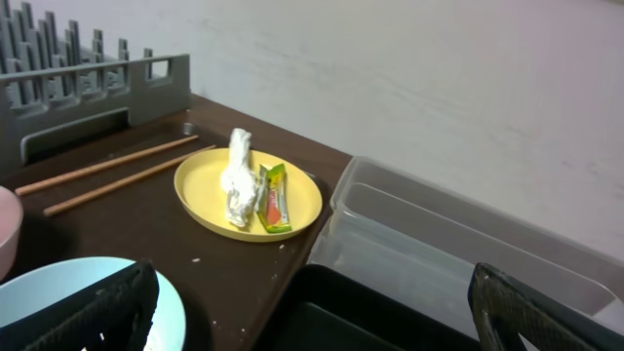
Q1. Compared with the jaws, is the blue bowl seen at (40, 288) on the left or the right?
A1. left

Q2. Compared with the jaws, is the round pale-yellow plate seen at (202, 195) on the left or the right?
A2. left

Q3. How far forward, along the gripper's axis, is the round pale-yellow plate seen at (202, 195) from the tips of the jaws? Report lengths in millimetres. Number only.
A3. 266

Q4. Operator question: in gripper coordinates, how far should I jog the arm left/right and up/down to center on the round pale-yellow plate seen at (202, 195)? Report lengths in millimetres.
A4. 132 left, 112 down

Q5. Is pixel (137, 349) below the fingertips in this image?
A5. yes

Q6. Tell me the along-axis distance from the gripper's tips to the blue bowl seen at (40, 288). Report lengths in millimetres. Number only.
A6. 80

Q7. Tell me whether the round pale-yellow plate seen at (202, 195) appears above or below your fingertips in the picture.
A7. above

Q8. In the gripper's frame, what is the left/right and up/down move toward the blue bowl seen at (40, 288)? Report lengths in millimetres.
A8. 174 left, 80 down

